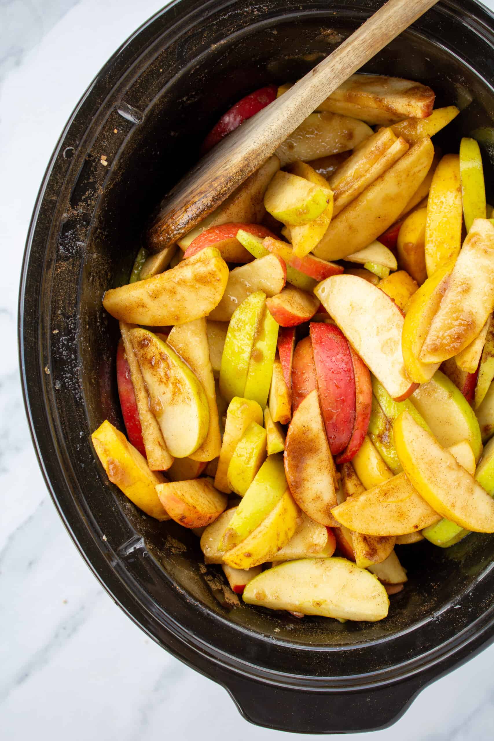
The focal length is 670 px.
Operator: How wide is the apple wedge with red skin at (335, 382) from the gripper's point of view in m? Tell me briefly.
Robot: Just about 0.018 m.
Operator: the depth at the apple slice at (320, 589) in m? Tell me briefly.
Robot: That's 0.330 m.
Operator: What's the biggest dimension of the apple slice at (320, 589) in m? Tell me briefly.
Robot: Estimated 0.069 m.
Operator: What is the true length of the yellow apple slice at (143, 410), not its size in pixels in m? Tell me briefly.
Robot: That's around 0.077 m.
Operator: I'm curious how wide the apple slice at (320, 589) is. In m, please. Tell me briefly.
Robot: That'd be about 0.027 m.
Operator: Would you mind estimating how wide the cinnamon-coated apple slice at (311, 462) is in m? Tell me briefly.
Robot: About 0.023 m, judging by the image.
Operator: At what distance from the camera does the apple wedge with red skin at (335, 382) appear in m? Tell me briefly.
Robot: I'd estimate 0.329 m.
